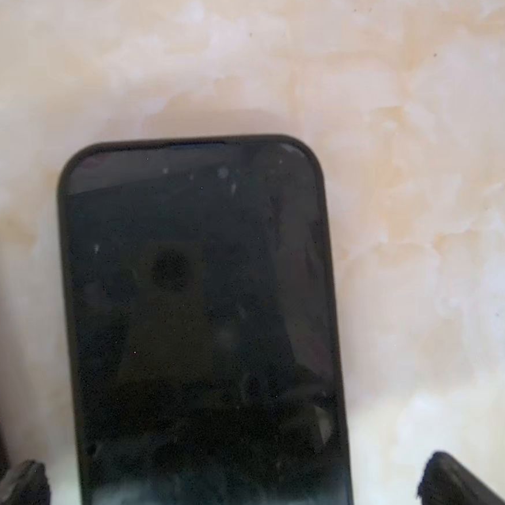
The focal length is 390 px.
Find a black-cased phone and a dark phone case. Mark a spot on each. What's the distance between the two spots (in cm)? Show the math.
Black-cased phone: at (212, 443), depth ~ 10.7 cm
Dark phone case: at (151, 145), depth ~ 10.6 cm
Difference in the image plane ~ 7.8 cm
Depth difference = 10.7 - 10.6 = 0.1 cm
Straight-line distance = sqrt(difference in the image plane**2 + depth difference**2) = sqrt(7.8**2 + 0.1**2) = 7.8 cm
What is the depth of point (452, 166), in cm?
13.4
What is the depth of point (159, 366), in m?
0.105
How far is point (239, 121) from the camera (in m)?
0.122
